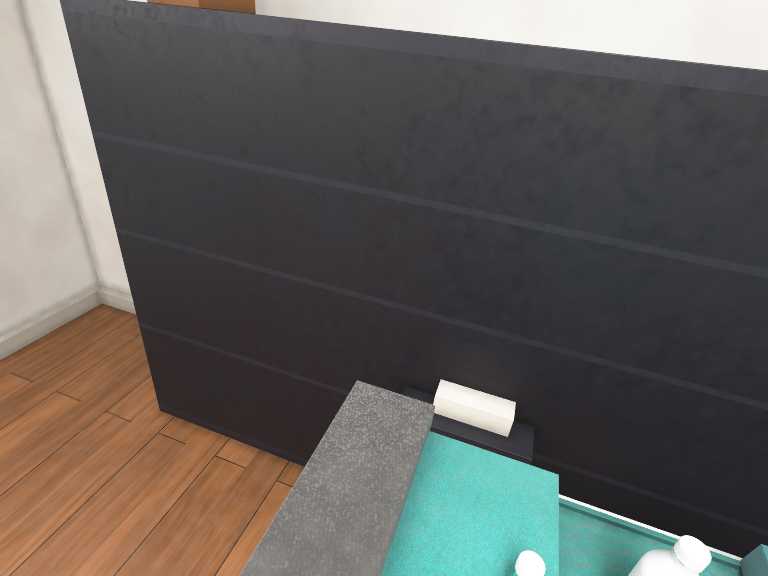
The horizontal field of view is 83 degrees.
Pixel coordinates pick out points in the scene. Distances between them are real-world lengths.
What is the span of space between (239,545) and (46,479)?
77.7 cm

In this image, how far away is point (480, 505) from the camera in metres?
0.619

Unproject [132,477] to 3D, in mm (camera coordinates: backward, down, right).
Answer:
(-1616, 708, -940)

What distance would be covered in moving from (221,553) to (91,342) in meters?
1.393

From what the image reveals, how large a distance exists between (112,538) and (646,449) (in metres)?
1.667

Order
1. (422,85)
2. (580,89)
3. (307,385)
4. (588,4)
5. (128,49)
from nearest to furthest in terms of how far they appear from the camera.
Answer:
(580,89) < (422,85) < (128,49) < (588,4) < (307,385)

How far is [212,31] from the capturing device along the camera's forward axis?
1.021 metres

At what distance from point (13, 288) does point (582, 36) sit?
101.91 inches

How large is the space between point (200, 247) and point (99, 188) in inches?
48.13

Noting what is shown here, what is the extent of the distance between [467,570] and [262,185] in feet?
3.260

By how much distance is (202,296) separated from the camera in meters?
1.459

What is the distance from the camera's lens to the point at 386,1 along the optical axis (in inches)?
53.48

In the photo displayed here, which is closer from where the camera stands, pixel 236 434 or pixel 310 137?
pixel 310 137

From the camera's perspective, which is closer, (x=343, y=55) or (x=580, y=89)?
(x=580, y=89)

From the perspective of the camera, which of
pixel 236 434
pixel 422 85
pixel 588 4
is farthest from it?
pixel 236 434

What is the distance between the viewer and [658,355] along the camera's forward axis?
3.356ft

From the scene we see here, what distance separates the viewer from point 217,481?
1634 mm

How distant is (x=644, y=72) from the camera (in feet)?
2.579

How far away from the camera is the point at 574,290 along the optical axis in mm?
1018

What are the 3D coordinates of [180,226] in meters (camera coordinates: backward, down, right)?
(-1.344, -0.191, -0.633)

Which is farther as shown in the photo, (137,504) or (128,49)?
(137,504)

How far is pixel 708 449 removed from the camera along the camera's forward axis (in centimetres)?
109.3

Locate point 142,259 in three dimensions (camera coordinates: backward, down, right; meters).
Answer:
(-1.474, -0.097, -0.823)
